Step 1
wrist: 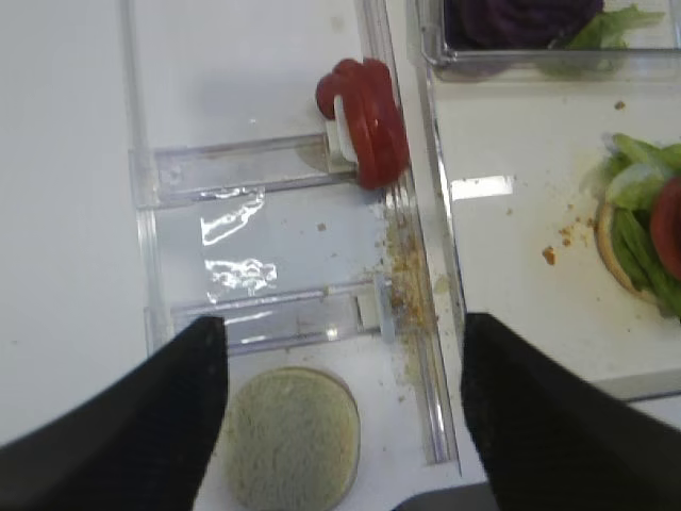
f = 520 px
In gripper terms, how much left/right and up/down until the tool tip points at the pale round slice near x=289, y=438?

31 millimetres to the left and 164 millimetres down to line up with the pale round slice near x=289, y=438.

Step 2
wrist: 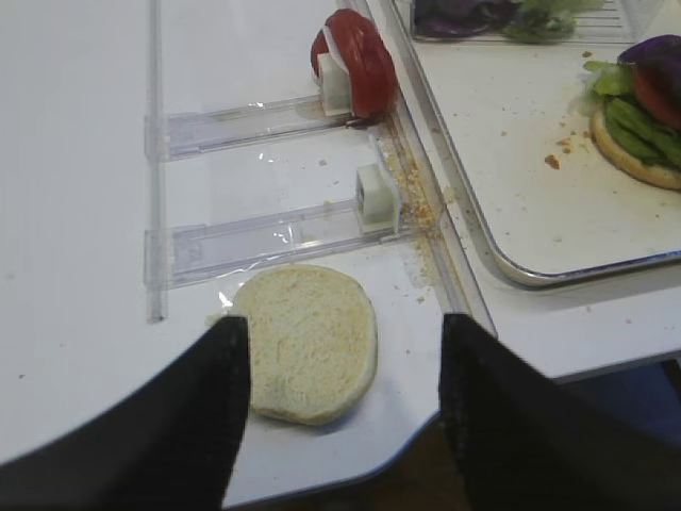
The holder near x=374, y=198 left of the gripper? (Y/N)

N

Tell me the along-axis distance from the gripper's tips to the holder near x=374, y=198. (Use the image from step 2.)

Approx. 181 millimetres.

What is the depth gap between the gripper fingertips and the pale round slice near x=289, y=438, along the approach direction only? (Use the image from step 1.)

149 millimetres or so.

